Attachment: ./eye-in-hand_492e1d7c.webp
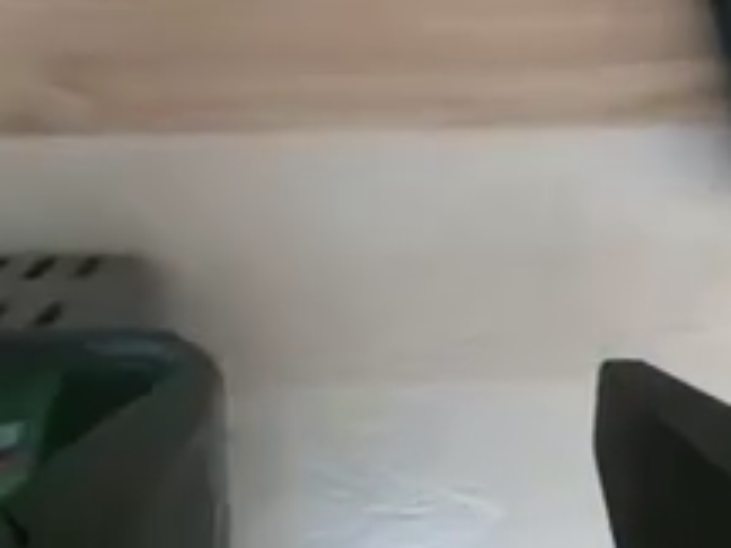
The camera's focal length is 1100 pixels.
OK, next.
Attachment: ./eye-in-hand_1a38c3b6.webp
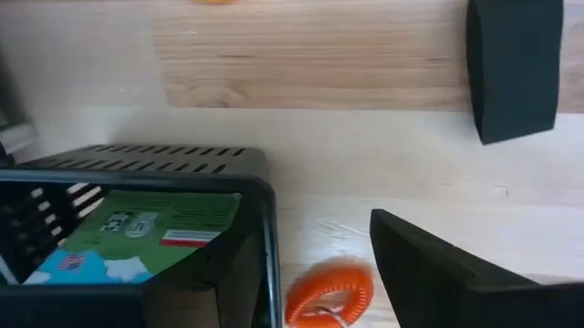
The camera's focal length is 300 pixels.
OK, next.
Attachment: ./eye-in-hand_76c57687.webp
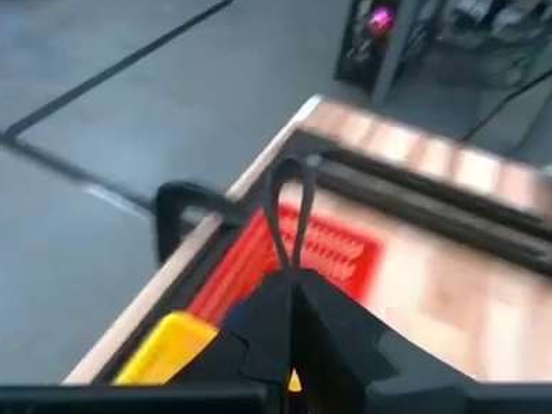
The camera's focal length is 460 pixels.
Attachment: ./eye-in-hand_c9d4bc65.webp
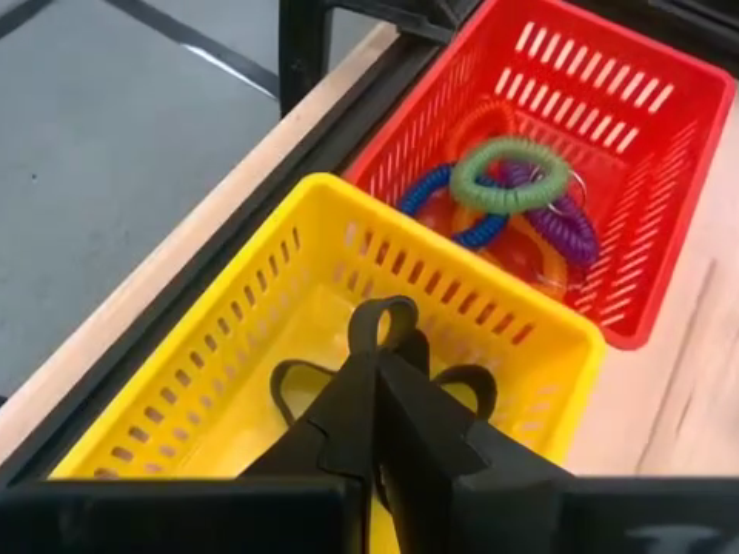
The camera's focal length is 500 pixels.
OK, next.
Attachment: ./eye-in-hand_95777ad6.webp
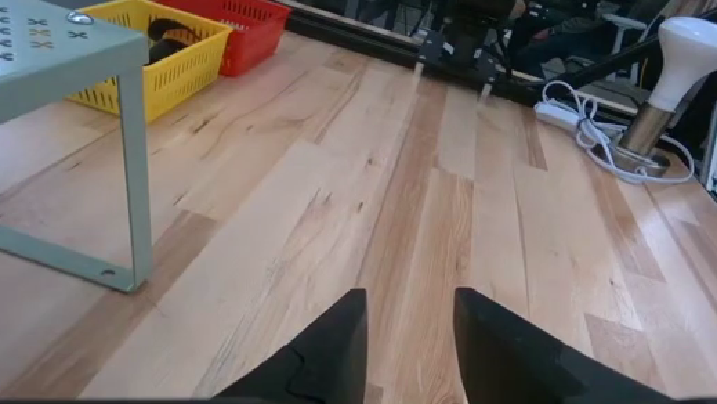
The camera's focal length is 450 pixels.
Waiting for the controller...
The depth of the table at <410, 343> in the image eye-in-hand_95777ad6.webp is 0.263 meters.
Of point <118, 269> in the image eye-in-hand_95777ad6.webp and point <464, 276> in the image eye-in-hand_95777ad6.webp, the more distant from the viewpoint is point <464, 276> in the image eye-in-hand_95777ad6.webp.
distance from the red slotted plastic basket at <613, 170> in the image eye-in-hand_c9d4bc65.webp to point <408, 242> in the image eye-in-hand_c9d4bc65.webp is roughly 0.150 meters
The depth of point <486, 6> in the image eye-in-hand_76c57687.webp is 2.824 meters.
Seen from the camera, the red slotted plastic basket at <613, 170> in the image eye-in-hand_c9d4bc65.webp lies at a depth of 0.266 meters.
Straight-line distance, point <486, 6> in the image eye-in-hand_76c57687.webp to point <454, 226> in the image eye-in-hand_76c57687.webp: 2.854 meters.
